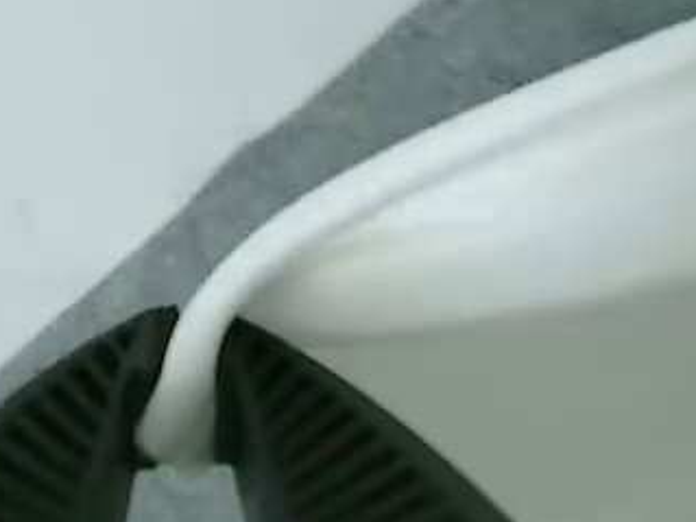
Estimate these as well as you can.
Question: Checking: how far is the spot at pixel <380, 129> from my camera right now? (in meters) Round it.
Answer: approximately 0.35 meters

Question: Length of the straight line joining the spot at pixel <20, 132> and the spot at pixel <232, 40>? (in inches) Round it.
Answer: approximately 3 inches

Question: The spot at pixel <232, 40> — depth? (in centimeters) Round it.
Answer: approximately 34 centimeters

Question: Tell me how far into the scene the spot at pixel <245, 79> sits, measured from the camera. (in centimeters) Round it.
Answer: approximately 35 centimeters

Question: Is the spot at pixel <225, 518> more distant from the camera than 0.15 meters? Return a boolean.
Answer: true

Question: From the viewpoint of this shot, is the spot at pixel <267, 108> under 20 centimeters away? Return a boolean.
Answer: false

